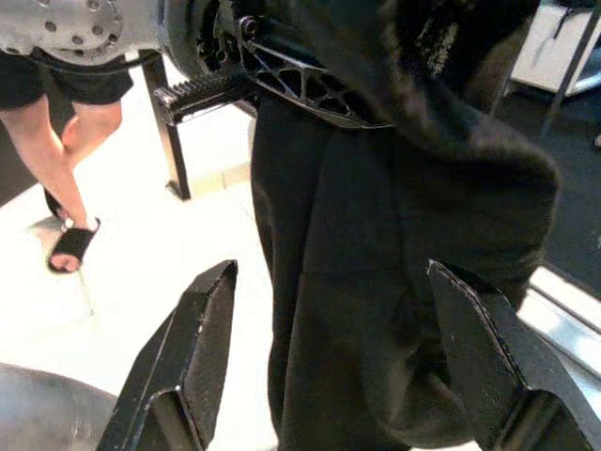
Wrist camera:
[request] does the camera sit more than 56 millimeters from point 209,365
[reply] Yep
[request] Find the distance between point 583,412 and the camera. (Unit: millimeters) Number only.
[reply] 62
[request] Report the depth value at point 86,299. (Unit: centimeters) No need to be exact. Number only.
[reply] 96
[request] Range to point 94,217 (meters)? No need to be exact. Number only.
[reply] 1.07
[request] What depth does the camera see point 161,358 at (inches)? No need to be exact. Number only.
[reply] 3
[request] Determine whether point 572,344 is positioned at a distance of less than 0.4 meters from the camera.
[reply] Nope
